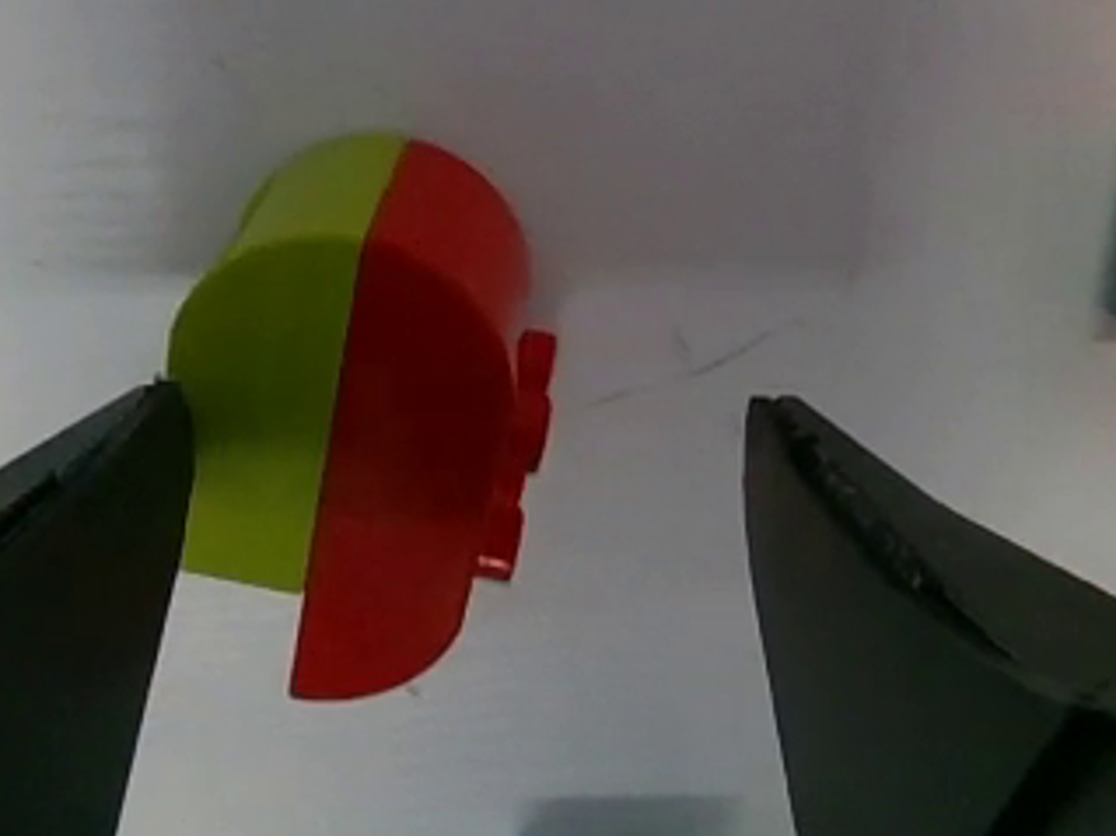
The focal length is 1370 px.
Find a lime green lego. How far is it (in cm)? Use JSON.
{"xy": [260, 334], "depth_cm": 14.4}
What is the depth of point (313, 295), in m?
0.14
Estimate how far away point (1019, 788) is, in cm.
7.1
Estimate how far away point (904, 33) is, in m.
0.17
